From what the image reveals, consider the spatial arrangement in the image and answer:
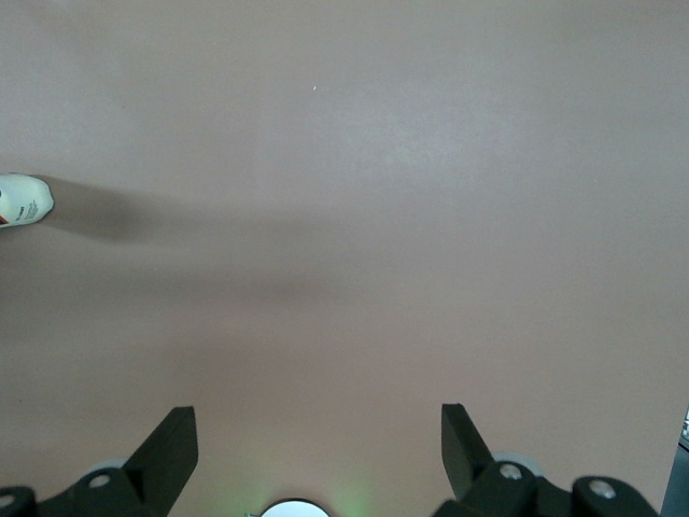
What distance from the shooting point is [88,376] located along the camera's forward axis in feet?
2.29

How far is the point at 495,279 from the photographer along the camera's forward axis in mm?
672

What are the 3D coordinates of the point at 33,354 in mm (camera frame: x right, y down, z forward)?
(-521, 157, 686)

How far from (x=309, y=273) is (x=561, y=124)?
17.54 inches

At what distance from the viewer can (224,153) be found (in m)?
0.62

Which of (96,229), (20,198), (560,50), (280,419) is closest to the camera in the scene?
(20,198)

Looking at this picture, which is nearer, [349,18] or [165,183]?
[349,18]

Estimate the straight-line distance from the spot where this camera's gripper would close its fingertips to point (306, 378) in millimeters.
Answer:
561

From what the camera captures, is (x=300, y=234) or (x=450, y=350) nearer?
(x=300, y=234)

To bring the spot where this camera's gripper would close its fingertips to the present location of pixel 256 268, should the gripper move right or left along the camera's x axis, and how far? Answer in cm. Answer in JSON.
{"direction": "left", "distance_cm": 13.3}

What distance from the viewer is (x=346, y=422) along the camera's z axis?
0.72 m

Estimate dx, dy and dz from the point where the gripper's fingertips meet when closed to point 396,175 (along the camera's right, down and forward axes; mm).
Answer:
(86, -189, 471)

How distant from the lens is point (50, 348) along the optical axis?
26.95 inches

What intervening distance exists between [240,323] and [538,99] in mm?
576

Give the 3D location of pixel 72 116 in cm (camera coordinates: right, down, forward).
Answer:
(-40.6, -21.2, 61.0)

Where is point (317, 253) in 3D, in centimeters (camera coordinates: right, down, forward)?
(-4.8, -1.0, 65.9)

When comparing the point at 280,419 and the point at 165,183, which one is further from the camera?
the point at 280,419

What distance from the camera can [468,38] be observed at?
1.953ft

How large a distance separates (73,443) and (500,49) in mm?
950

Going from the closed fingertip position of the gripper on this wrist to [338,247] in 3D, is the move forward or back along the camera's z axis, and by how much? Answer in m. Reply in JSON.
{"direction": "forward", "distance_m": 0.493}

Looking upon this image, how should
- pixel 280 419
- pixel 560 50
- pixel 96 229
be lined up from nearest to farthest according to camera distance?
pixel 560 50 < pixel 96 229 < pixel 280 419

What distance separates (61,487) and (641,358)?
104.4cm

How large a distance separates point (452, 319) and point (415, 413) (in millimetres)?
181

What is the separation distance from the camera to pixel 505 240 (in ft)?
2.16

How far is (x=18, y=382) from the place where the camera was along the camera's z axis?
696 mm

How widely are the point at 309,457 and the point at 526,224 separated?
543mm

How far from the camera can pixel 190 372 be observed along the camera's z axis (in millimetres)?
698
